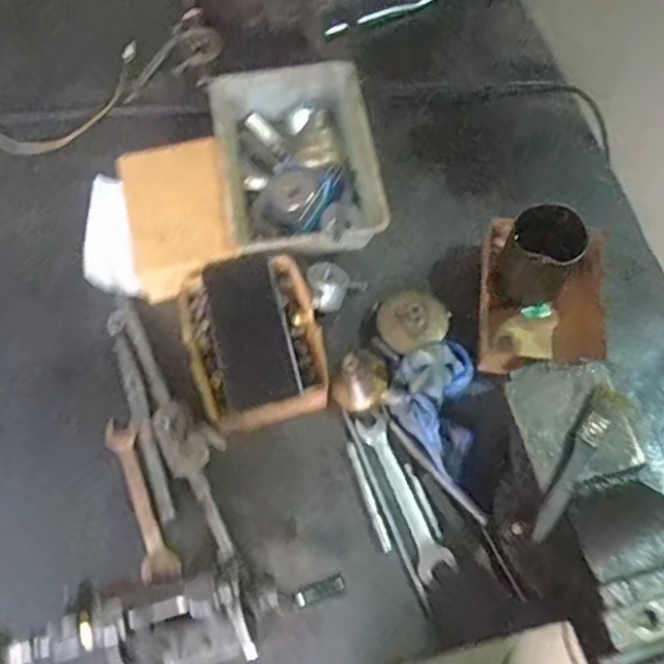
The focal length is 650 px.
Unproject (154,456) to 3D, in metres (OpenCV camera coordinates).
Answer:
(-0.185, 0.130, 0.678)

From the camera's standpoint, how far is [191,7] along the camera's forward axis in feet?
3.030

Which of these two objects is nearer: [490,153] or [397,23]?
[490,153]

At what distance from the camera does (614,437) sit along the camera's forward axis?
0.581m

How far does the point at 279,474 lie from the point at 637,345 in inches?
16.85

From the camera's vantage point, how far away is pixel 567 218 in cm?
70.3

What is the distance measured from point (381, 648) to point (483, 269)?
422mm

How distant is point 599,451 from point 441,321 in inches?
8.53

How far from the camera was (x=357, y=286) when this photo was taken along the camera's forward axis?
29.61 inches

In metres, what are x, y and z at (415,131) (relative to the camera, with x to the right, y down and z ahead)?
(0.105, -0.253, 0.820)

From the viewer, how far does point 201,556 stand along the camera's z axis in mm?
642

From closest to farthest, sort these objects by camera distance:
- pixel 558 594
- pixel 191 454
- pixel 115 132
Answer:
pixel 558 594, pixel 191 454, pixel 115 132

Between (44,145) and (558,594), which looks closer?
(558,594)

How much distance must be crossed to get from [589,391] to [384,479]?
220 mm

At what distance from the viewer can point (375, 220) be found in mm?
729

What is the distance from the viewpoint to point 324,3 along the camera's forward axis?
89.8 centimetres

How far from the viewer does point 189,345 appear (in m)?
0.704

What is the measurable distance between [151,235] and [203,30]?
1.107ft

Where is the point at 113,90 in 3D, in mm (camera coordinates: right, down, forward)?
(-296, -326, 882)

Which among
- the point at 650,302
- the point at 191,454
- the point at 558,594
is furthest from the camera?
the point at 650,302

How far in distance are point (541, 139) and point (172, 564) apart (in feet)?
2.107

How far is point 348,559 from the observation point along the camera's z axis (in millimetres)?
638

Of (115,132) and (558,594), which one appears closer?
(558,594)
